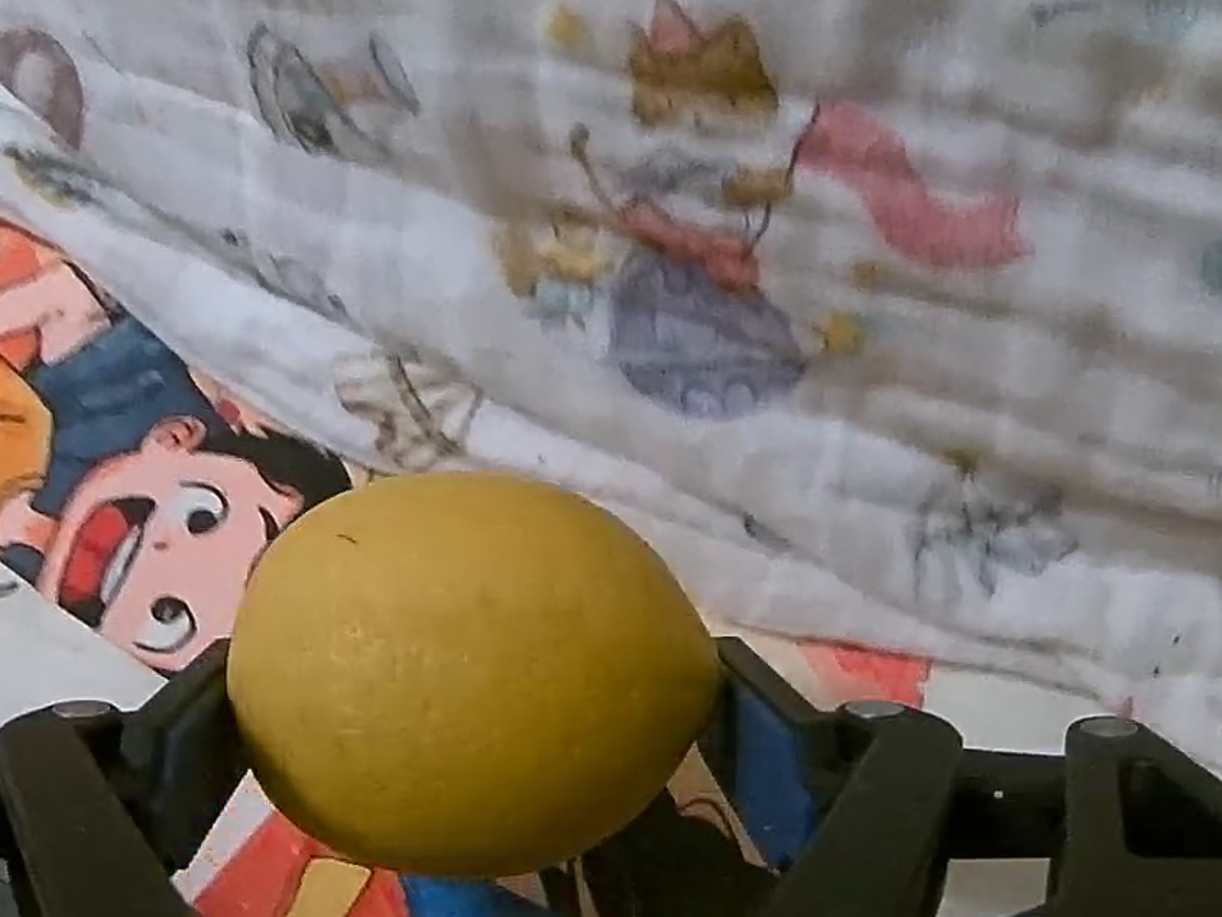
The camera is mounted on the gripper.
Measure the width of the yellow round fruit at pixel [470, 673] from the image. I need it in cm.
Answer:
approximately 5 cm
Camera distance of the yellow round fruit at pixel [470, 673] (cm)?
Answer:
approximately 11 cm
